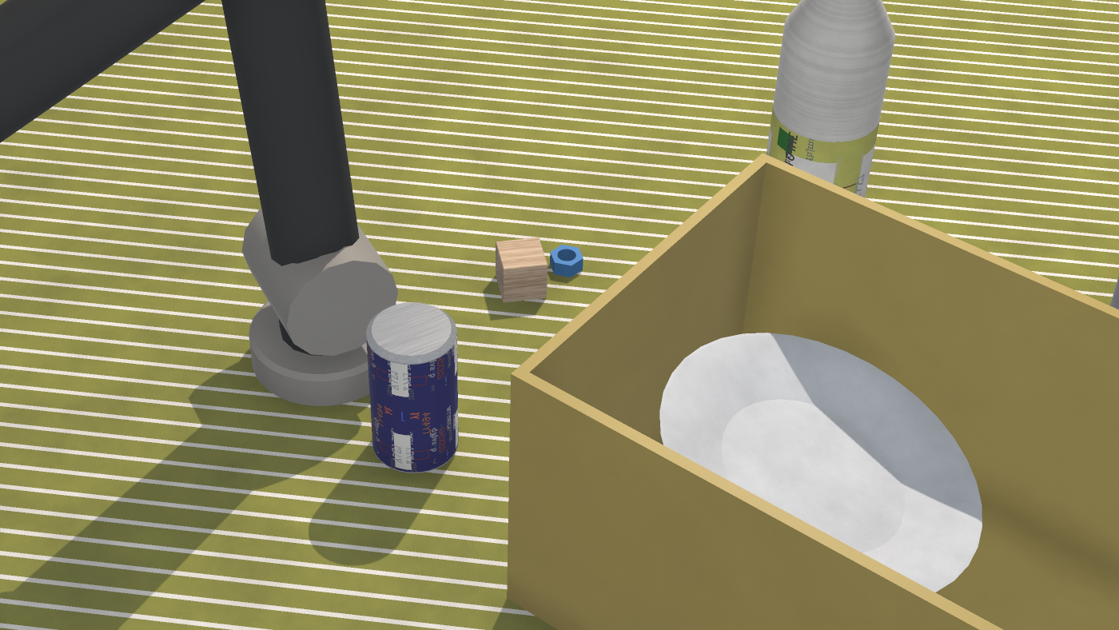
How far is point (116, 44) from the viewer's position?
3.556 ft

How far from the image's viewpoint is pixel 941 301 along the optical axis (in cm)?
120.7

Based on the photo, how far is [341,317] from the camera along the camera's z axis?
4.266 feet

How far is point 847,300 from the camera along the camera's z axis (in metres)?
1.26

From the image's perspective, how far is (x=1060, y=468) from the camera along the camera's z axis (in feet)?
4.01

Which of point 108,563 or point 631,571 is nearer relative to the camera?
point 631,571

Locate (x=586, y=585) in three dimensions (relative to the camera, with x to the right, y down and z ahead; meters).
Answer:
(0.018, 0.181, 1.138)

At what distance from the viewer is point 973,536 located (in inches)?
45.38

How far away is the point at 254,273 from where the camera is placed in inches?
52.24

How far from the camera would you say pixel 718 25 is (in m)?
1.79

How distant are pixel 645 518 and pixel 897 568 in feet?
0.61

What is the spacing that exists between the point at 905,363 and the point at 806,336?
84mm

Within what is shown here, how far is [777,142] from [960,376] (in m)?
0.28

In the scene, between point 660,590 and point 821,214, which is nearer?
point 660,590

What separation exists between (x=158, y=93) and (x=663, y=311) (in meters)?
0.69

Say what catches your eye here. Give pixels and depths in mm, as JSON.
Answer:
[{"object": "plate", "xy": [829, 448], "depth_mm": 1193}, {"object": "block", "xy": [521, 269], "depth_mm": 1426}]

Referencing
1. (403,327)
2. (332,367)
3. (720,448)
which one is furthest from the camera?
(332,367)

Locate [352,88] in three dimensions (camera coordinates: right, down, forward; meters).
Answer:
(-0.205, -0.224, 1.680)
